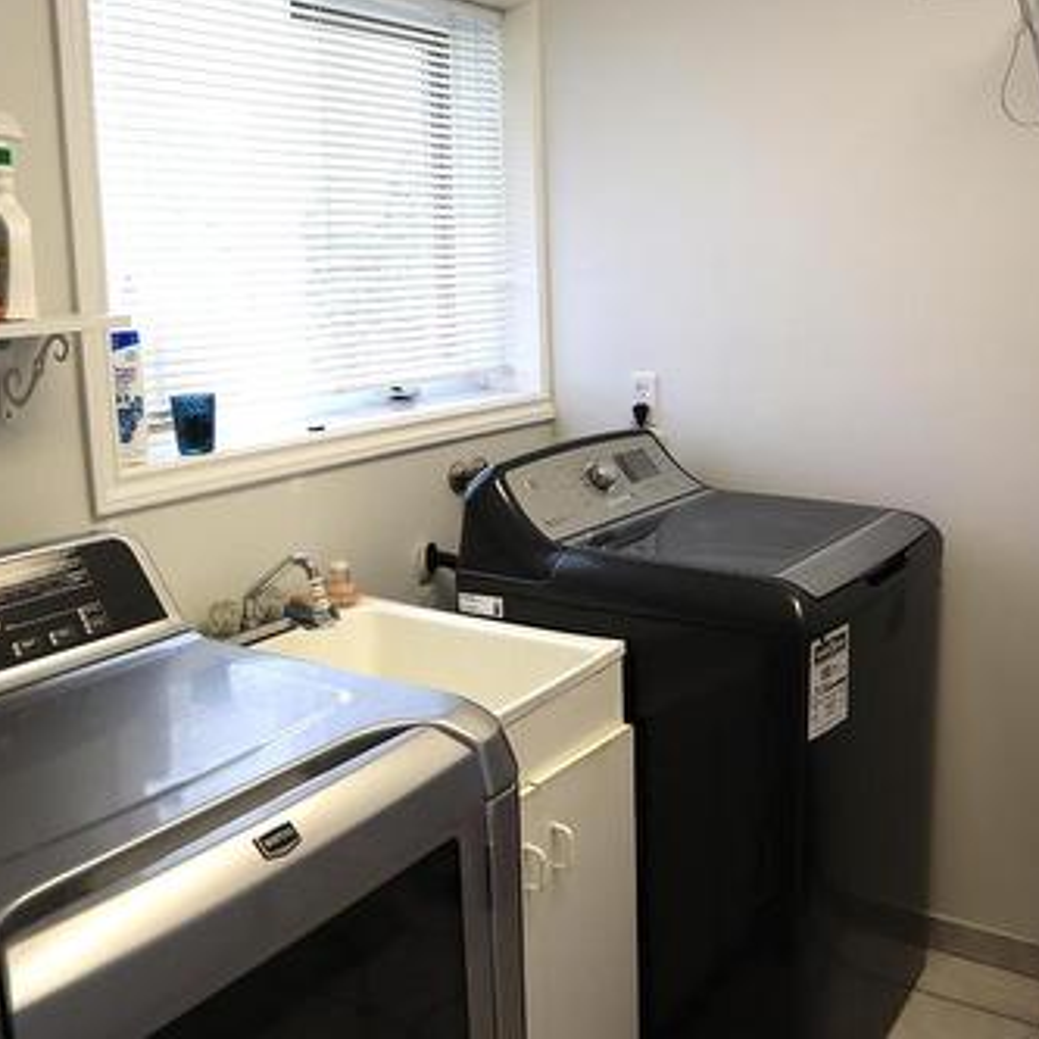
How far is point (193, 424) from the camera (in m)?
1.974
